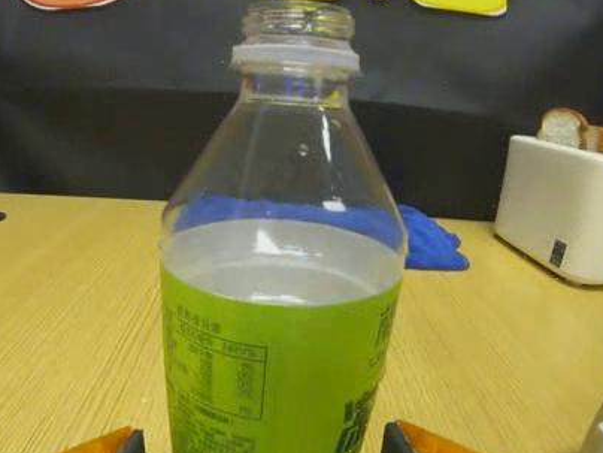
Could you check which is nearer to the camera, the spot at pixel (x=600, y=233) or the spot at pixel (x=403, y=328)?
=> The spot at pixel (x=403, y=328).
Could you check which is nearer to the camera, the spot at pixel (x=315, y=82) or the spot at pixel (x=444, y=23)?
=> The spot at pixel (x=315, y=82).
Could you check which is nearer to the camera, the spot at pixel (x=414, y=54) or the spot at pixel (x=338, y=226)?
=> The spot at pixel (x=338, y=226).
